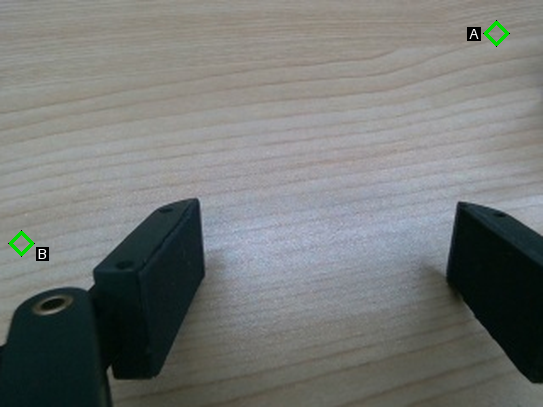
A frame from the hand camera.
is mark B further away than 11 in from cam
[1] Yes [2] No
2

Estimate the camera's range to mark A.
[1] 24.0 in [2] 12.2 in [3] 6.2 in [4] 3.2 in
3

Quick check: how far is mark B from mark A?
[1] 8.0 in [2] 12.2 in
1

